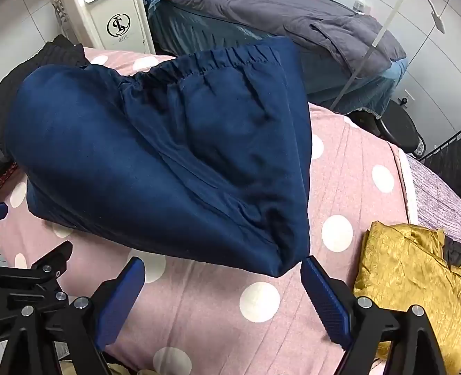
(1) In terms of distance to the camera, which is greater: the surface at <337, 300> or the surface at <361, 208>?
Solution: the surface at <361, 208>
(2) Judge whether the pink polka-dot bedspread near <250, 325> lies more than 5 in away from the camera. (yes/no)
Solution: yes
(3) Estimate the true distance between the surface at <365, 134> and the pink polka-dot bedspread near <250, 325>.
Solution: 17.1 in
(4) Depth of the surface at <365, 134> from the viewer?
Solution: 15.7 in
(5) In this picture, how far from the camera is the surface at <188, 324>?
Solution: 10.0 in
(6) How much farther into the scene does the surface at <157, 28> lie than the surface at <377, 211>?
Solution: 31.7 in
